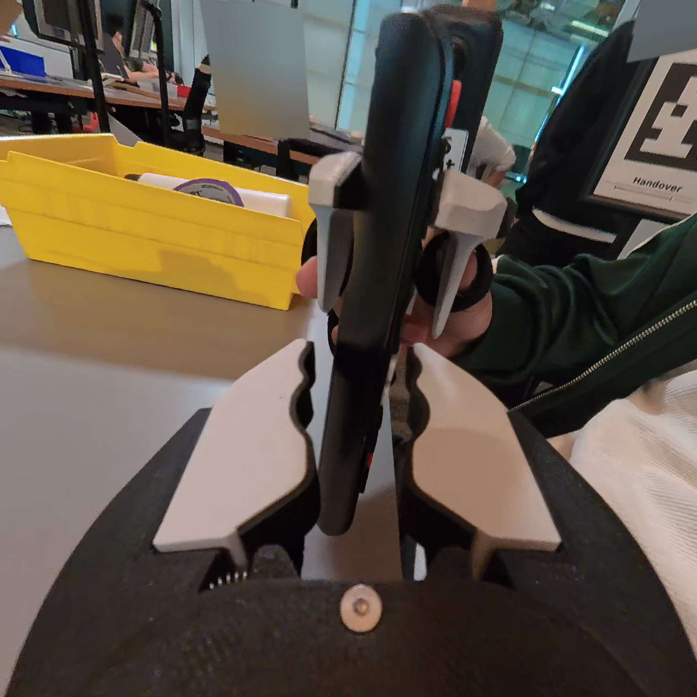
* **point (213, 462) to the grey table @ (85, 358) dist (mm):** 259
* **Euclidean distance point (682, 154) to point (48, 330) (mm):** 985
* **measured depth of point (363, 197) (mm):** 105
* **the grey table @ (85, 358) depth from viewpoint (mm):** 275
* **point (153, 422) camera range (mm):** 235
